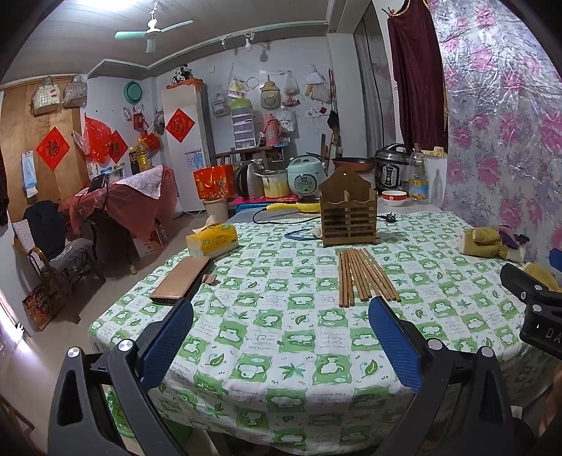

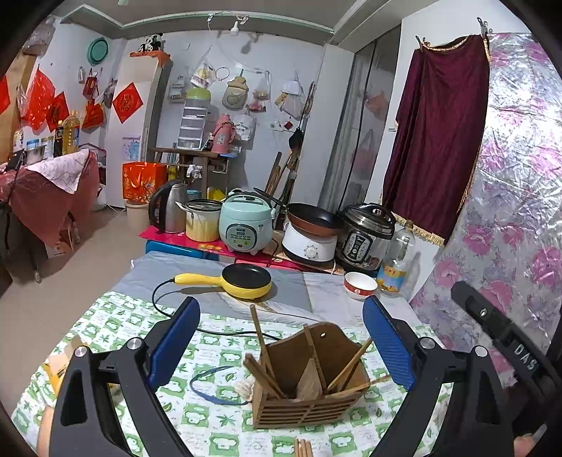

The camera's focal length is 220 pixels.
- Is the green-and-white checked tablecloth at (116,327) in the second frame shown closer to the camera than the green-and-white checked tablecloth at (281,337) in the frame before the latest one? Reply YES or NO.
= NO
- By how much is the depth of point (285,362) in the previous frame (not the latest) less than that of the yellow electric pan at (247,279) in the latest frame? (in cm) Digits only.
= 39.5
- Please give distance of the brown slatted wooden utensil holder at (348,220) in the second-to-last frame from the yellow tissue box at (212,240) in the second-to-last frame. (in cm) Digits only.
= 34.8
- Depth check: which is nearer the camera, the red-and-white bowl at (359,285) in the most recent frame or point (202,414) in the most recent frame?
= point (202,414) in the most recent frame
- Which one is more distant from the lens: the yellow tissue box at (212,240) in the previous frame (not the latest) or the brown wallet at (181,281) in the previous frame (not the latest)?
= yellow tissue box
